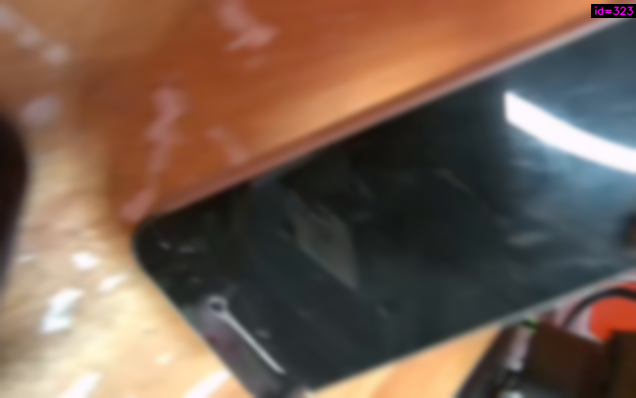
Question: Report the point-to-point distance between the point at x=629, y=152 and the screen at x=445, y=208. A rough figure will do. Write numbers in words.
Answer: Five centimetres

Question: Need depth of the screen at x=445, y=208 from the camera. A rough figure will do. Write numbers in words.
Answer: Eleven centimetres

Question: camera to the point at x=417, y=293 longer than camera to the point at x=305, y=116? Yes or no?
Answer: No

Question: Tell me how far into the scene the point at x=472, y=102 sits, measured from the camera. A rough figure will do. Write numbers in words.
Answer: Ten centimetres

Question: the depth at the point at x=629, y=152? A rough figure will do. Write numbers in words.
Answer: Ten centimetres

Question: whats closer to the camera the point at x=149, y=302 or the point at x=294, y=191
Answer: The point at x=294, y=191

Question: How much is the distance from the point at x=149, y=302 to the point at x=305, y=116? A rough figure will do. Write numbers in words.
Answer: Seven centimetres

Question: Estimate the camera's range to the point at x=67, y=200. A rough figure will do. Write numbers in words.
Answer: Twelve centimetres

